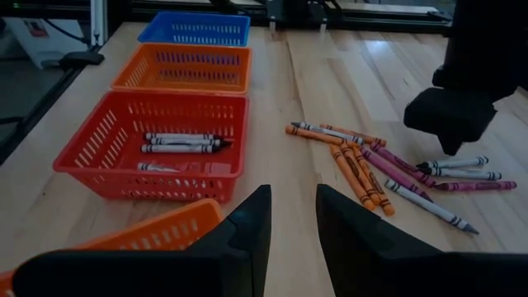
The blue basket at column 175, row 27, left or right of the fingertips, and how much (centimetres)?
left: 16.8

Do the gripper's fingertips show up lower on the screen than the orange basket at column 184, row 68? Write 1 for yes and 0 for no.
1

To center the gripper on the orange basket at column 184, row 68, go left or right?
left

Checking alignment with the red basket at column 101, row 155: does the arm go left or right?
left

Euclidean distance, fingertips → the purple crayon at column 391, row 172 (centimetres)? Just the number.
22.6

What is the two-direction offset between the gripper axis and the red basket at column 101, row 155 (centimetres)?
left: 17.4; down: 4.3

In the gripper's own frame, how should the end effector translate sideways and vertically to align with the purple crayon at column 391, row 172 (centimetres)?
right: 12.7; down: 7.2

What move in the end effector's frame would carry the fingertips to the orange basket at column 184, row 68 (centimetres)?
left: 12.9; up: 2.9; forward: 30.7

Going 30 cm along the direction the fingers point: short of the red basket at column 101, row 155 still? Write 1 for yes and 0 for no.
0

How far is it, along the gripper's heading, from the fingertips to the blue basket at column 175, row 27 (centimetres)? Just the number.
40.7

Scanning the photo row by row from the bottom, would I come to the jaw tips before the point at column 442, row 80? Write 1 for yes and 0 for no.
1

